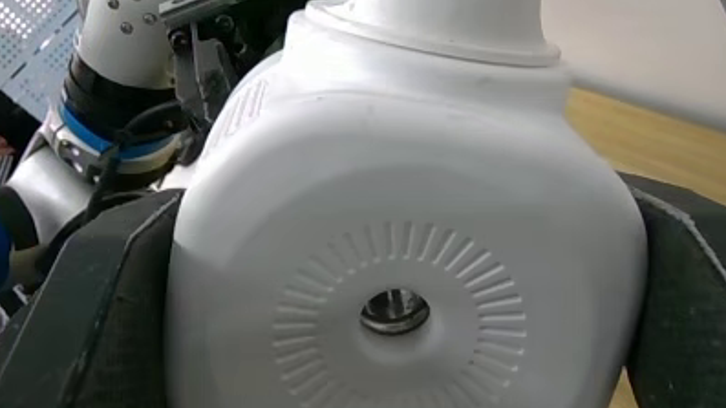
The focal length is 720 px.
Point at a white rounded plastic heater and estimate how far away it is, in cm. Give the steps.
Location: (406, 282)
Endpoints: (188, 192), (642, 270)
Size in the image = sqrt((642 - 188)**2 + (270 - 192)**2) = 461 px
Physical size ~ 5.3 cm
Distance from the camera = focal length * physical size / size in the image = 720 * 5.3 / 461 = 8.3 cm
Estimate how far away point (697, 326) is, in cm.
7.4
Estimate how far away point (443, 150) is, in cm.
7.7
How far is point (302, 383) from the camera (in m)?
0.086
